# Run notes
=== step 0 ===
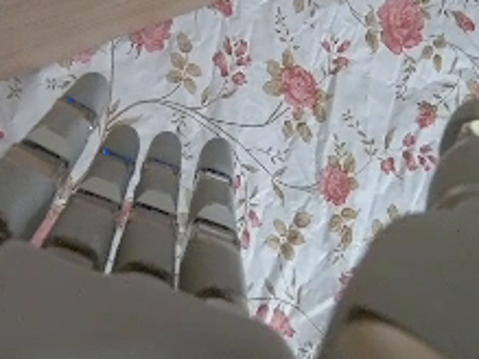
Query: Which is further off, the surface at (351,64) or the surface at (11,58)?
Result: Comparing how far the surface at (351,64) and the surface at (11,58) are from the camera, the farther is the surface at (351,64).
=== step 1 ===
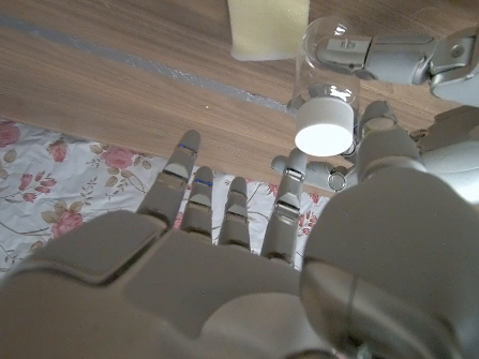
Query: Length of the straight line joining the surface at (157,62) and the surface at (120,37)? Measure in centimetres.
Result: A straight line from the surface at (157,62) to the surface at (120,37) would be 4.4 centimeters long.
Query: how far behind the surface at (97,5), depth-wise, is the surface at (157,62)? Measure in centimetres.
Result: How much farther the surface at (157,62) is than the surface at (97,5) from the camera: 5.2 centimeters.
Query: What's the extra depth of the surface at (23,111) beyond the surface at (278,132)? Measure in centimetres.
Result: Seen from the camera, the surface at (23,111) lies further off than the surface at (278,132) by about 7.0 centimeters.
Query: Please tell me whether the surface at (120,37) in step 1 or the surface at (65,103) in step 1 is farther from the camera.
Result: Of the surface at (120,37) in step 1 and the surface at (65,103) in step 1, the camera is farther from the surface at (65,103) in step 1.
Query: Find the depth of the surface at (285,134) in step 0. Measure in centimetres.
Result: The photo places the surface at (285,134) in step 0 at a depth of 63.6 centimeters.
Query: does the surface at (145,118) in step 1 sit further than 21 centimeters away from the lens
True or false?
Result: true
